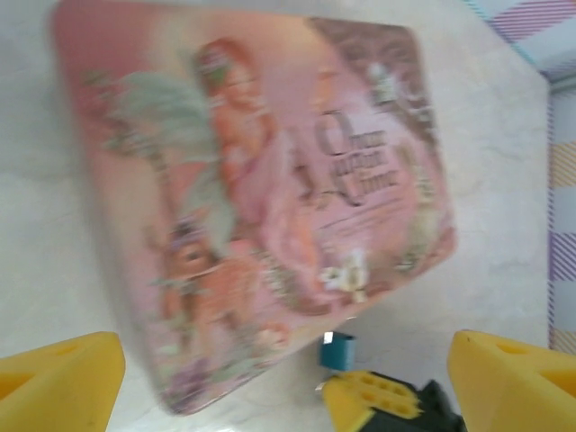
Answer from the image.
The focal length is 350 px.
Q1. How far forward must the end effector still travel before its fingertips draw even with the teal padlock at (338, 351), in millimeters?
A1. 116

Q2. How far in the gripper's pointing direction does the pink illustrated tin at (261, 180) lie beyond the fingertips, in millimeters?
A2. 101

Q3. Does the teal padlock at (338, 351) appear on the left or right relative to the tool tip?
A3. right

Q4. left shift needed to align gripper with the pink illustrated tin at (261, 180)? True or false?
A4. true

